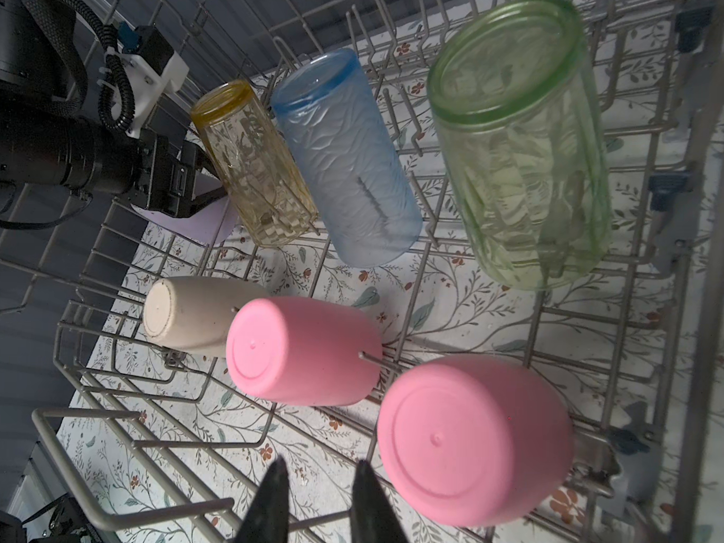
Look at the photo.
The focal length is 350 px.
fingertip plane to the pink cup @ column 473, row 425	1.4 inches
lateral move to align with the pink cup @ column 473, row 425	right: 2.2 inches
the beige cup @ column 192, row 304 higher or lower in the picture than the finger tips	higher
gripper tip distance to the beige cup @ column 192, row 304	8.6 inches
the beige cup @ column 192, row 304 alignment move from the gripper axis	left: 4.2 inches / down: 2.2 inches
